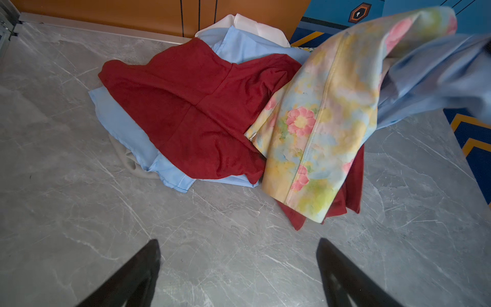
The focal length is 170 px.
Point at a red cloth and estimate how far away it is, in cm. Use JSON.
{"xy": [199, 106], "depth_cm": 27.0}
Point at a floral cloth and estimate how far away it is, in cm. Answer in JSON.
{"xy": [318, 119], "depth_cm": 24.9}
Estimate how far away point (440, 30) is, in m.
0.200
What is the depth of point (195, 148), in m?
0.270
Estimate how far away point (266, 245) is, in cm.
30.5
